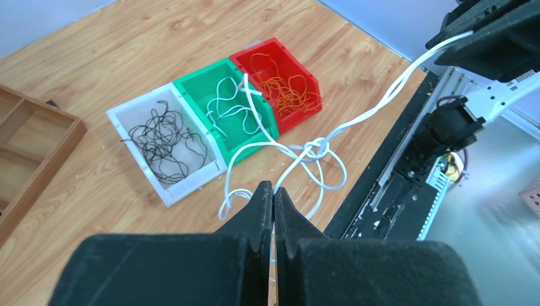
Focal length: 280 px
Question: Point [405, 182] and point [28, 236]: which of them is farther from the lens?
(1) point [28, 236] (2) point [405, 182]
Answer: 2

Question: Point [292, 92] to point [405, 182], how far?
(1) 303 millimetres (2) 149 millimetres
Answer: 1

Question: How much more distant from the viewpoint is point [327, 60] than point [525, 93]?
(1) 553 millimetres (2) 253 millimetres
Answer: 2

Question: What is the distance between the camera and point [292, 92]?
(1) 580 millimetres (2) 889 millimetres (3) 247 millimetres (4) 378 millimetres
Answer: 1

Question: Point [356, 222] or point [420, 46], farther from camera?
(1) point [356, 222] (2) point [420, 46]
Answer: 2

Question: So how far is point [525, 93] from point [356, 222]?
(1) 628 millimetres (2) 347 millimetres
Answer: 2

